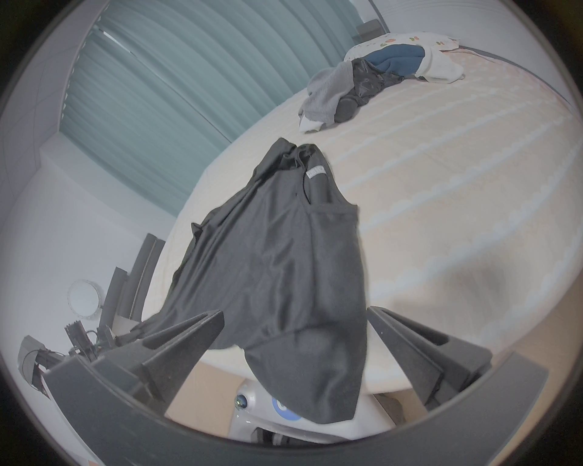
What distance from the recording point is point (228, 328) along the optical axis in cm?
20.9

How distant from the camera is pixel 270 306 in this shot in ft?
0.618

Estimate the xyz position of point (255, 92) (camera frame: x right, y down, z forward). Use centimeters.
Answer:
(-31.7, -124.7, 108.7)

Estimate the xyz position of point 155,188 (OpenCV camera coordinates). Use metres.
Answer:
(-1.920, -0.638, 1.741)

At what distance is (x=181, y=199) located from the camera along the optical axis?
197.0 centimetres

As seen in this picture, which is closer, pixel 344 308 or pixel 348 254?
pixel 344 308

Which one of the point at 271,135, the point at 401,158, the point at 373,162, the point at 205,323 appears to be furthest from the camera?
the point at 271,135

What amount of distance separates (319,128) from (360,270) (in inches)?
14.71

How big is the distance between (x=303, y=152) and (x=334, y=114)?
0.140m

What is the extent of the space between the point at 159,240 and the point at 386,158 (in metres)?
2.721

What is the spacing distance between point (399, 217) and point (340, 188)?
0.101 m

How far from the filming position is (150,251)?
1.764m

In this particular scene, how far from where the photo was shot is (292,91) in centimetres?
110.0

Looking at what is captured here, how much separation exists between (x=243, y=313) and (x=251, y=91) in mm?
1645

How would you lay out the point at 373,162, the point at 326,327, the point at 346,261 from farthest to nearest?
the point at 373,162
the point at 346,261
the point at 326,327

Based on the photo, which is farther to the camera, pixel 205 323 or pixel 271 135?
pixel 271 135

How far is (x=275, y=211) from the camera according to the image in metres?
0.285

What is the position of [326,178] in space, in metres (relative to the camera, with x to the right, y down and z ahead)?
(0.058, -0.087, 0.241)

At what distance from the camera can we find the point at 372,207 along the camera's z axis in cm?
18.3

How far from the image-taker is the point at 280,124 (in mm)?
616

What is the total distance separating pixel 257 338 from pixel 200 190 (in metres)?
1.028

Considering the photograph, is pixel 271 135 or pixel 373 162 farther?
pixel 271 135

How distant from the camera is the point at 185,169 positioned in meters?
1.610
